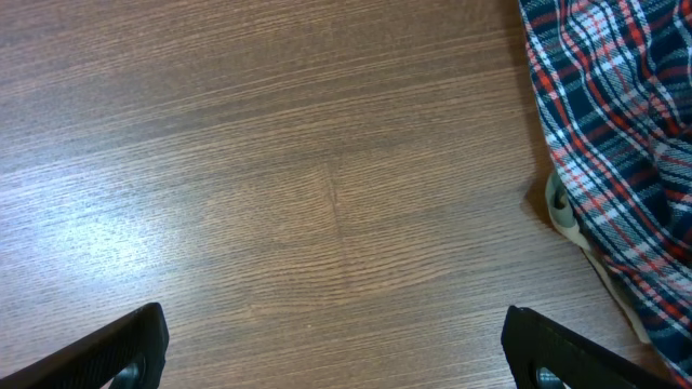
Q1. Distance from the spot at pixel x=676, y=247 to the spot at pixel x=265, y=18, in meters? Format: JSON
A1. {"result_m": 0.315}

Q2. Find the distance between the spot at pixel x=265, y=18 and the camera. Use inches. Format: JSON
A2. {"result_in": 10.1}

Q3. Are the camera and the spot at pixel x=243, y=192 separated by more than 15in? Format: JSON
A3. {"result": false}

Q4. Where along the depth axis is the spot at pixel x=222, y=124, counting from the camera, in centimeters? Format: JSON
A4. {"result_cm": 25.6}

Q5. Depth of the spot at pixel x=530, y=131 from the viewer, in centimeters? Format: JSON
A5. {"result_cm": 25.4}

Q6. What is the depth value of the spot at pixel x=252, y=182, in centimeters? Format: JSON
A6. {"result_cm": 25.5}

